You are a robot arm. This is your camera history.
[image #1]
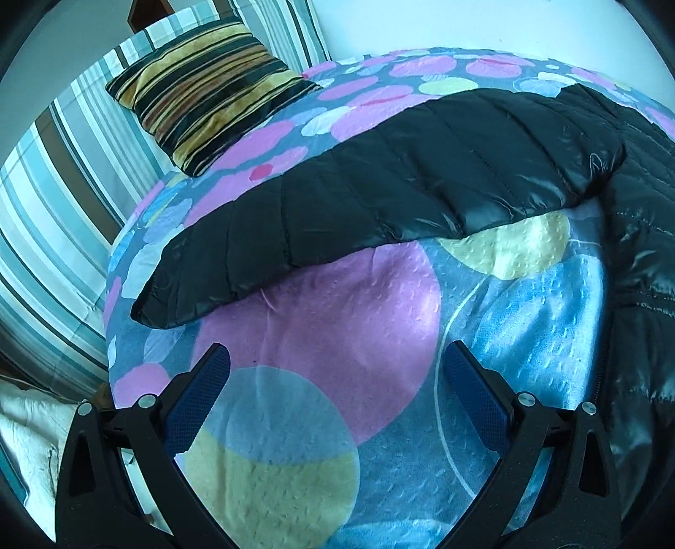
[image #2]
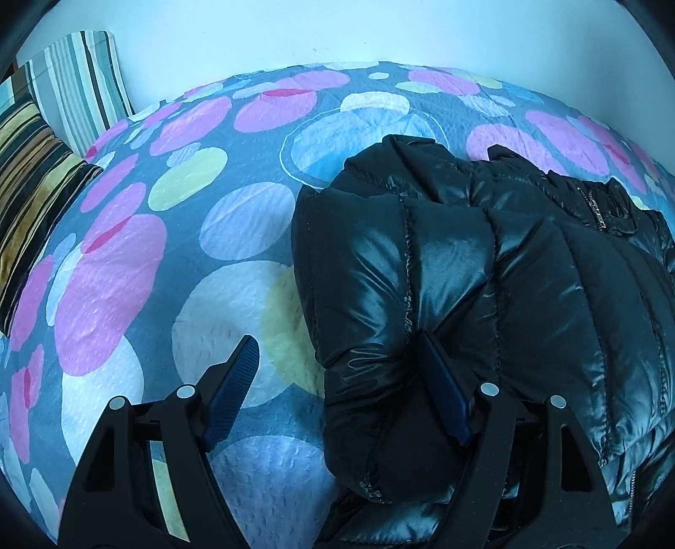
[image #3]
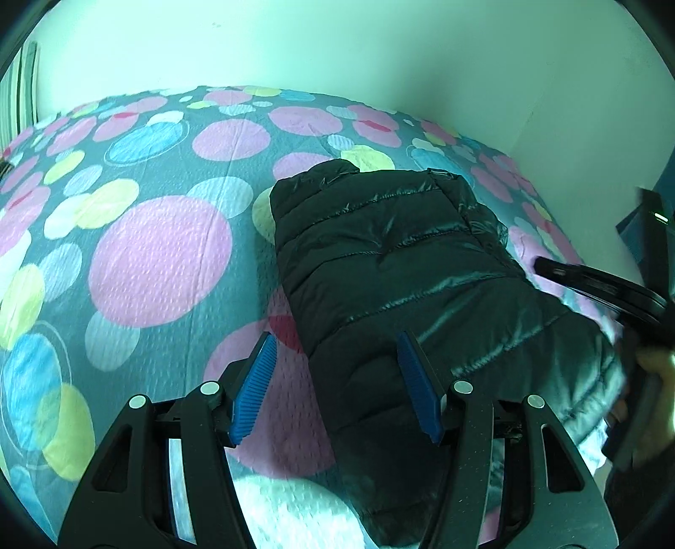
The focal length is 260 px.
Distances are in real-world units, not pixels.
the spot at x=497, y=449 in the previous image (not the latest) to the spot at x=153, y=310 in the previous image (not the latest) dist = 19.0 centimeters
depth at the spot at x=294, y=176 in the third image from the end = 20.2 centimeters
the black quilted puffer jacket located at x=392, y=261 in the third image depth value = 15.5 centimeters
